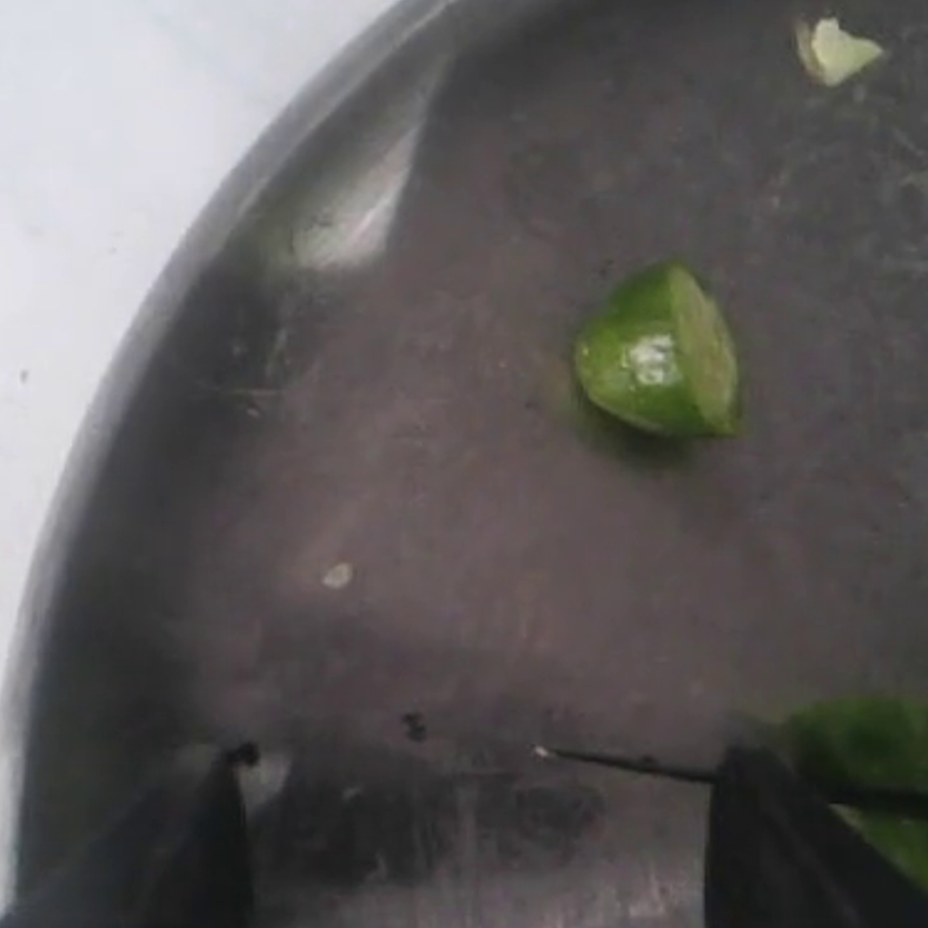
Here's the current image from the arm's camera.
the vegetable seen at (653, 356) span across	20 mm
depth reading for the vegetable seen at (653, 356)	149 mm
